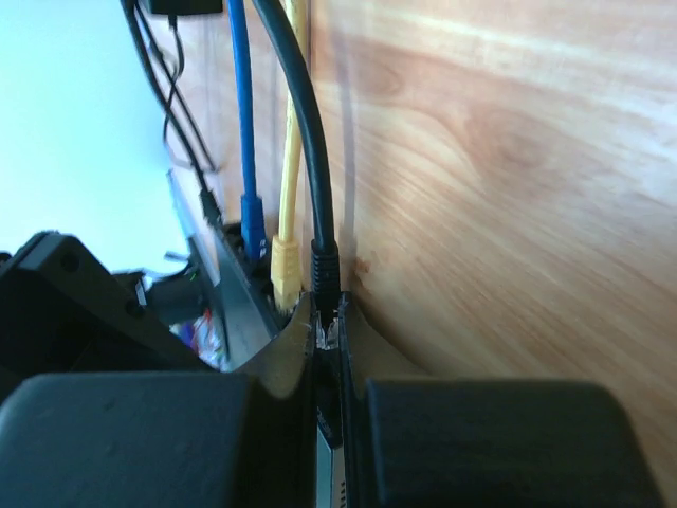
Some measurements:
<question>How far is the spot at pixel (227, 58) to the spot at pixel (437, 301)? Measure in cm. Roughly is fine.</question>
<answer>19</answer>
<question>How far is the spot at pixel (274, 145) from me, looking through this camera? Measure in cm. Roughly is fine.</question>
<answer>19</answer>
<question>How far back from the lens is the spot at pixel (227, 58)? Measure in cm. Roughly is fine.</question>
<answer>23</answer>
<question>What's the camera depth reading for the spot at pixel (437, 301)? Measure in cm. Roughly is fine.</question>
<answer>10</answer>
